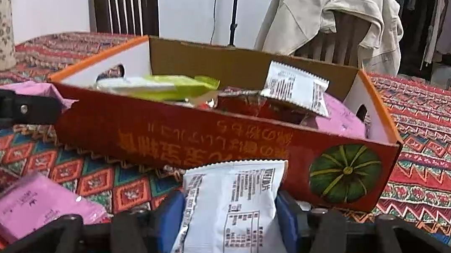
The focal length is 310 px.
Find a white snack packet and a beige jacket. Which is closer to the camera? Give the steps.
White snack packet: at (287, 84), depth: about 27.7 cm
Beige jacket: at (304, 1), depth: about 113.3 cm
Depths: 27.7 < 113.3
Closer to the camera: white snack packet
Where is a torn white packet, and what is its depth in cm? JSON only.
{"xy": [229, 239], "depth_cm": 11.6}
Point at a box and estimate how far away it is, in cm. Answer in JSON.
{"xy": [332, 169], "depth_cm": 23.5}
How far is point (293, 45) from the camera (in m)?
1.17
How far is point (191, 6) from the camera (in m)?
1.57
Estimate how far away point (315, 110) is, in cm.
25.3
